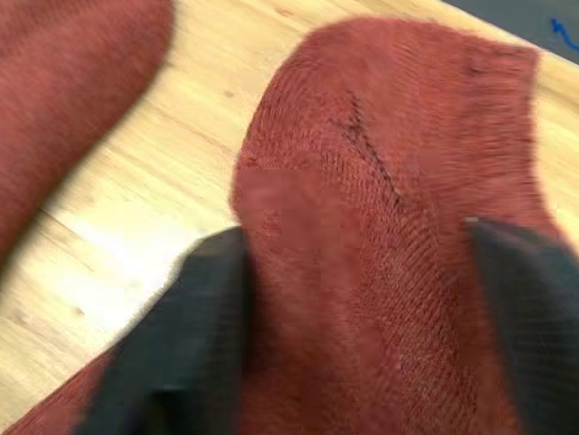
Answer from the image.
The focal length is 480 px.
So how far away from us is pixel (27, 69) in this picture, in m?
0.115 m

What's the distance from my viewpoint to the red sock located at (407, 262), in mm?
97 mm

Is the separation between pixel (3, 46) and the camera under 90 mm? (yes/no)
no

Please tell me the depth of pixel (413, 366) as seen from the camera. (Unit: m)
0.089 m

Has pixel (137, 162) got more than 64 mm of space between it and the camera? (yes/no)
yes

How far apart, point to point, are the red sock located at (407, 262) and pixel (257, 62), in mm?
68 mm

